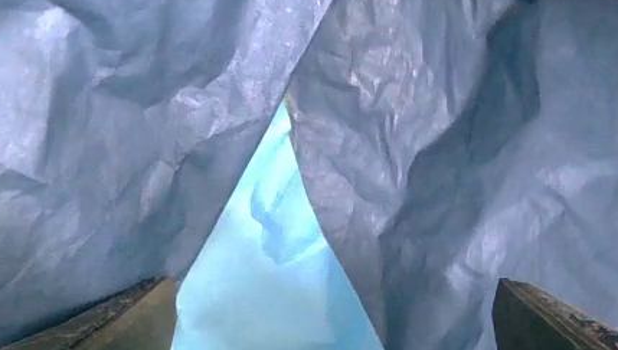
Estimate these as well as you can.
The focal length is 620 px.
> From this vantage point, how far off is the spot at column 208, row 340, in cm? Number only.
16
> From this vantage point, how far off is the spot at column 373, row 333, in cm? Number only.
18
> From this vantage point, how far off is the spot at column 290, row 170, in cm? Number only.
17
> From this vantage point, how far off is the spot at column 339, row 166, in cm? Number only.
18
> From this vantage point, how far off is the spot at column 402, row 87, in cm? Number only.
19
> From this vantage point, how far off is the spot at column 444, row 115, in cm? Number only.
19
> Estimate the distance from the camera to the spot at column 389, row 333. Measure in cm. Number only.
18
